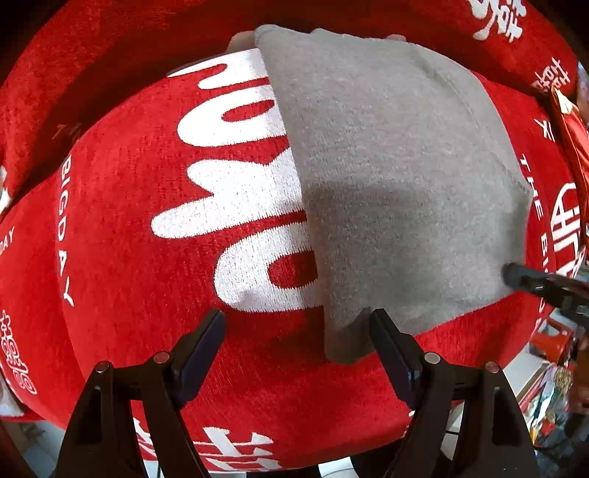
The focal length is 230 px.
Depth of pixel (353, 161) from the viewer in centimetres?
about 12.8 cm

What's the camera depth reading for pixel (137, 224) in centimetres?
about 15.5 cm

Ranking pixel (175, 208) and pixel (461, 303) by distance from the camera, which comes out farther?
pixel (175, 208)

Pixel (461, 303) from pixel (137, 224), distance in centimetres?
about 25.7 cm

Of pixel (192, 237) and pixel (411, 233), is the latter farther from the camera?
nope

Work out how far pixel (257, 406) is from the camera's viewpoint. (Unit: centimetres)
about 15.0 cm

